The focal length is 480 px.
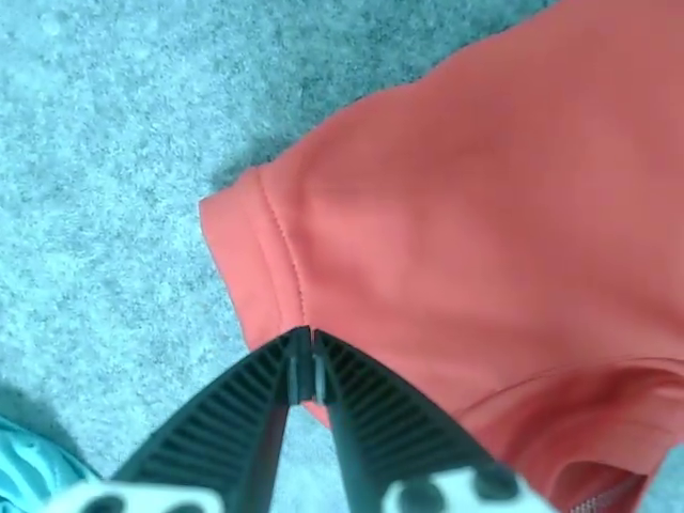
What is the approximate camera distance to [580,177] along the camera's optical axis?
0.160 meters

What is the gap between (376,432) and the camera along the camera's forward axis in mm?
92

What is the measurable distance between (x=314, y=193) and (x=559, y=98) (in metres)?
0.084

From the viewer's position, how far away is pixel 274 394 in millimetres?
103

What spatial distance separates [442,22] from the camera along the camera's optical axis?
6.37 inches

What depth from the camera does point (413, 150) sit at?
159mm

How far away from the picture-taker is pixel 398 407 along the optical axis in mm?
97

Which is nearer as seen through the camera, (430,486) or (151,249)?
(430,486)

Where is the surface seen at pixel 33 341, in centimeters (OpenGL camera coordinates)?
(-12.8, -3.5, -20.2)

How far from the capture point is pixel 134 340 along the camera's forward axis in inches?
7.88

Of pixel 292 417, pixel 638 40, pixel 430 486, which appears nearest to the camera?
pixel 430 486

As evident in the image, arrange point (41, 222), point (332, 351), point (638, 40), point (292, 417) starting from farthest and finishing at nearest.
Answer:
point (292, 417) > point (41, 222) > point (638, 40) > point (332, 351)

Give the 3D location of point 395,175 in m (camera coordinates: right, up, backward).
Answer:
(0.019, 0.027, -0.160)

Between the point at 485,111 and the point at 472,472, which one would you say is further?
the point at 485,111

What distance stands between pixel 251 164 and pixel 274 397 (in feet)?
0.328

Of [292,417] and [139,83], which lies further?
[292,417]

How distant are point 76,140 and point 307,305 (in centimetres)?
10.3

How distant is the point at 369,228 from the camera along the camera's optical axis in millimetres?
163

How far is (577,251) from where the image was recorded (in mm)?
167

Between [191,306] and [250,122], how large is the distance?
77 millimetres

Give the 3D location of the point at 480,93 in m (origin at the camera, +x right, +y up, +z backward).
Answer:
(0.045, 0.053, -0.156)

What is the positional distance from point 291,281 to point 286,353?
0.052 metres

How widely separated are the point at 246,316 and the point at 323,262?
35 millimetres
